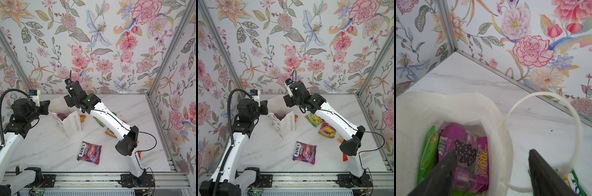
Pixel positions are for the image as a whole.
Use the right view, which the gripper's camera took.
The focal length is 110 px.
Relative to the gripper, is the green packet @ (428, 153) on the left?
yes

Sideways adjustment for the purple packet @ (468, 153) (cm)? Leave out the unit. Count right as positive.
-6.6

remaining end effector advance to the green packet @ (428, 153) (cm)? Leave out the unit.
10.2

